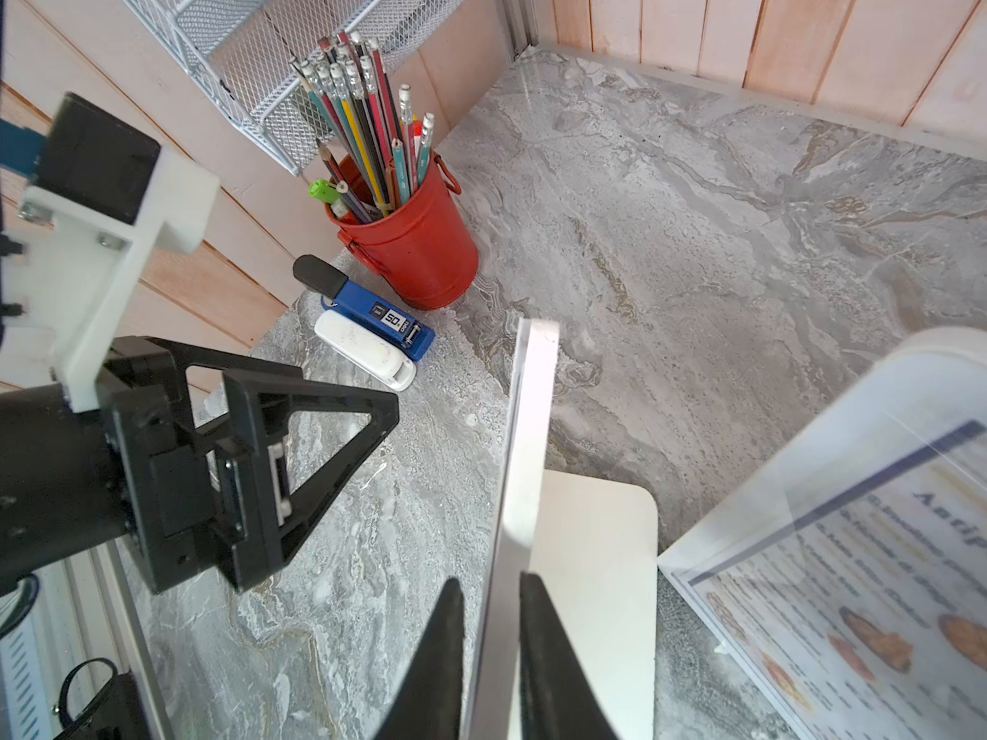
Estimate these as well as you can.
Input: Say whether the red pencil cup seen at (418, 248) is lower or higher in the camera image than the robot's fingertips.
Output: The red pencil cup seen at (418, 248) is higher in the camera image.
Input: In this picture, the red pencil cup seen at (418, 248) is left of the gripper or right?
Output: Left, no doubt.
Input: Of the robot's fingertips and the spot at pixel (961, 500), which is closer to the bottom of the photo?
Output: The robot's fingertips are closer to the bottom edge than the spot at pixel (961, 500).
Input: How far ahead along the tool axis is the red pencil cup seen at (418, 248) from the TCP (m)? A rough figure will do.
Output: 0.28 m from the fingertips.
